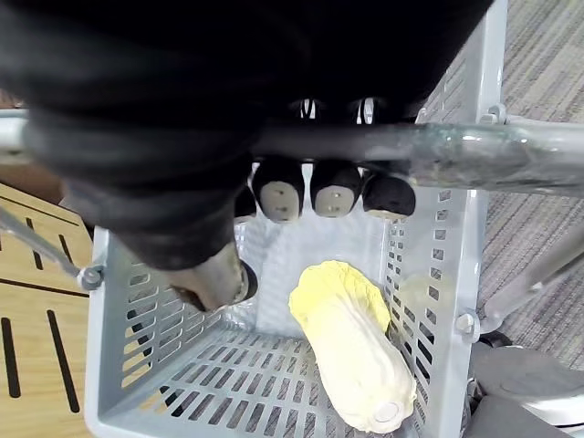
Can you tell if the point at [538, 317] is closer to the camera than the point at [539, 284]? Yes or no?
no
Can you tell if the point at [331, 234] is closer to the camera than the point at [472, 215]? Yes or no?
no
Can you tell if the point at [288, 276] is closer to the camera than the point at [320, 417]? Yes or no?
no
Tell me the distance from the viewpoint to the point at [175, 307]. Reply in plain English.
It's roughly 28.1 centimetres from the lens.
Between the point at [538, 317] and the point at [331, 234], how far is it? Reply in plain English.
That's roughly 52.5 centimetres.
